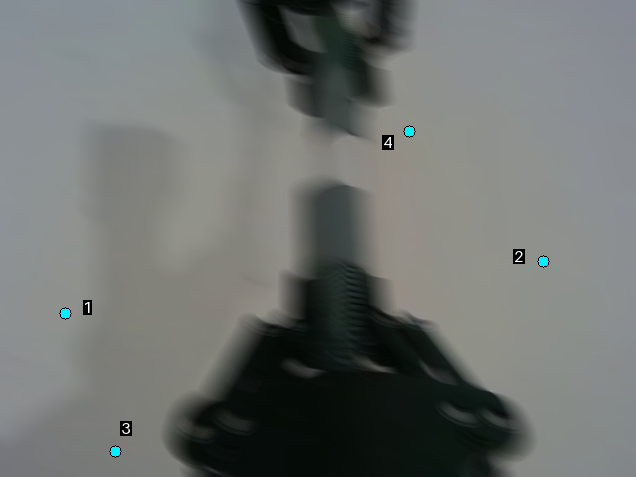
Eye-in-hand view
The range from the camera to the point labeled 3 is 219 millimeters.
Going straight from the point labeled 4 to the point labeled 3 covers 319 millimeters.
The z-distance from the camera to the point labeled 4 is 347 millimeters.
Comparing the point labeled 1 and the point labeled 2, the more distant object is the point labeled 2.
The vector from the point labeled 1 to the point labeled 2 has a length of 354 millimeters.
